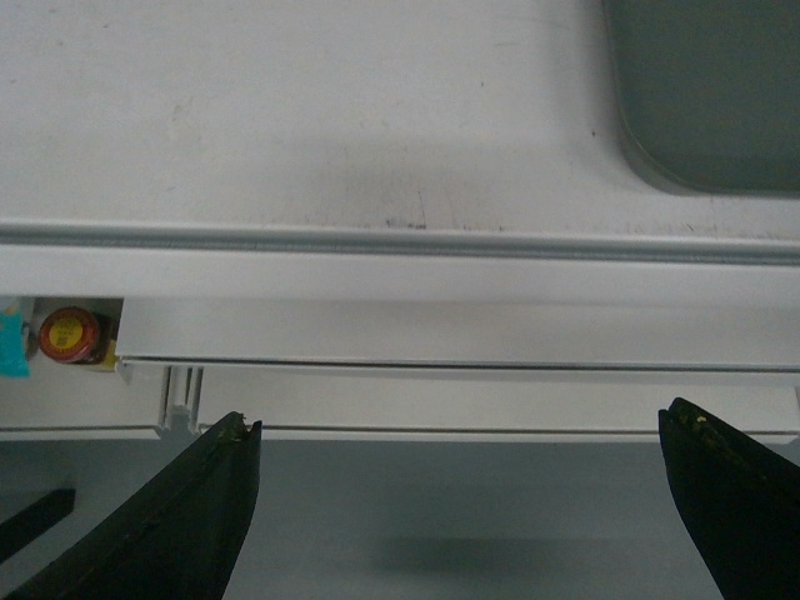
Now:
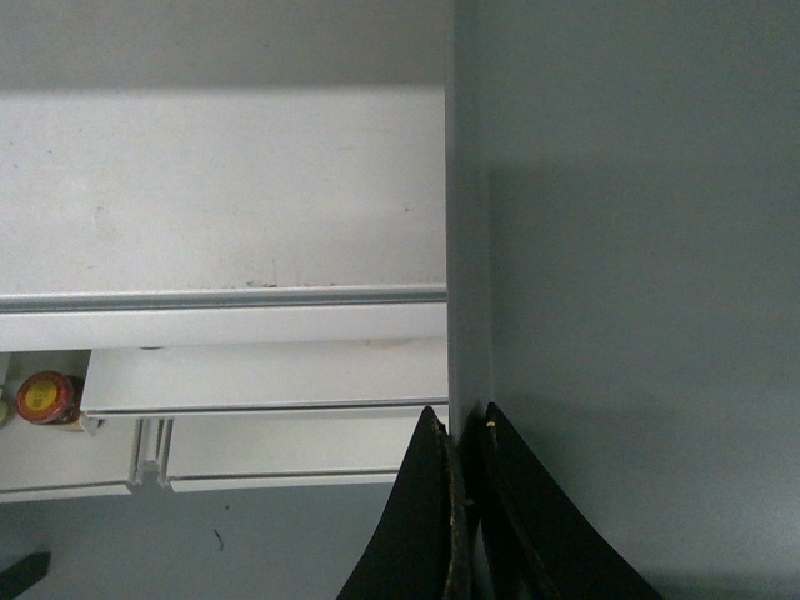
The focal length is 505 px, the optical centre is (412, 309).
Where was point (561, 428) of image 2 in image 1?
out of view
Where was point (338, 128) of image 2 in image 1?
[494, 16]
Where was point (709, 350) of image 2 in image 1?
out of view
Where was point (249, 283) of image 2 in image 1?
[388, 221]
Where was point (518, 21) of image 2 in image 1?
out of view
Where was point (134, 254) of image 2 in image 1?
[228, 172]
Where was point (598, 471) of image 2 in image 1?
out of view
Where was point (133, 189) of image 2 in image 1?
[221, 84]
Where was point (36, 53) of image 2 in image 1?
out of view
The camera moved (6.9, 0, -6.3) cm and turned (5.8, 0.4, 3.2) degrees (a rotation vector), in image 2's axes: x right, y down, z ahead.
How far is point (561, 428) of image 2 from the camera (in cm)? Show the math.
Match in image 1: out of view, so can't triangulate
Estimated depth ≈ 10.4 cm
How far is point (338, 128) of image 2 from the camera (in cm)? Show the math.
Match in image 1: (494, 16)
Lens distortion: small
Corrected for the turn = (494, 16) rotated by (-5.8, -0.4, -3.2) degrees = (472, 77)
Disparity in x = 472 - 338 = 134 px
Pixels from centre = 472 - 412 = 60 px
Depth = (focal length · move right - pixels from centre · move ahead) / disparity = (505 · 6.9 - 60 · (-6.3)) / 134 = (3484.5 - (-378)) / 134 = 3862.5 / 134 = 28.8 cm
